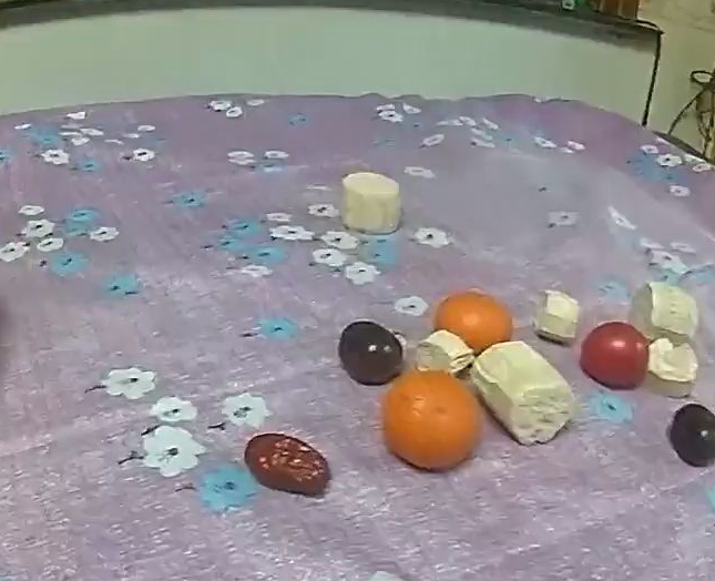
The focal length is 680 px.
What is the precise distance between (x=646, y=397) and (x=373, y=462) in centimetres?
12.4

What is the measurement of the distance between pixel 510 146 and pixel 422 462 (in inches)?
12.80

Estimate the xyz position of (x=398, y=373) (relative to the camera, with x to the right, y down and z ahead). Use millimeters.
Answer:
(16, 31, 257)

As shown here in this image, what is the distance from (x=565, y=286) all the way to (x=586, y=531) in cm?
14.9

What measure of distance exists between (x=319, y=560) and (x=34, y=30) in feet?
4.222

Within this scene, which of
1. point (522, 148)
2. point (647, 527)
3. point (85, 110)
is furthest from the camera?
point (85, 110)

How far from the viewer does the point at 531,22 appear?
130.3cm

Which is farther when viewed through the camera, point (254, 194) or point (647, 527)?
point (254, 194)

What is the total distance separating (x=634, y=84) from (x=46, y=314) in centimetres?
142.6

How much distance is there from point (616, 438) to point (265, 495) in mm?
132

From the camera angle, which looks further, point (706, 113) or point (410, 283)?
point (706, 113)

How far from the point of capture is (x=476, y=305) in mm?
264

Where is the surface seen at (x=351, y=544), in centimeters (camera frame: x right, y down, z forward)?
(-0.1, 7.4, 19.0)

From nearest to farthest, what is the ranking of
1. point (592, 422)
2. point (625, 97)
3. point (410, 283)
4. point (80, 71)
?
point (592, 422), point (410, 283), point (80, 71), point (625, 97)

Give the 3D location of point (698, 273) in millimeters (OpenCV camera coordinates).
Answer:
(190, -18, 350)

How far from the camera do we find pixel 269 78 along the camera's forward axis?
4.254ft

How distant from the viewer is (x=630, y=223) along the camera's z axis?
38.9 centimetres

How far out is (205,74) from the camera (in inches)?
50.10

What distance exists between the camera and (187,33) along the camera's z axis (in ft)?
4.012

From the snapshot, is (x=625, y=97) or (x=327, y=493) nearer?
(x=327, y=493)

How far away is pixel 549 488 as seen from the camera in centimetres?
21.6

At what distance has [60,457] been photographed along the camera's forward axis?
0.689 ft

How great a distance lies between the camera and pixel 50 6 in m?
1.138
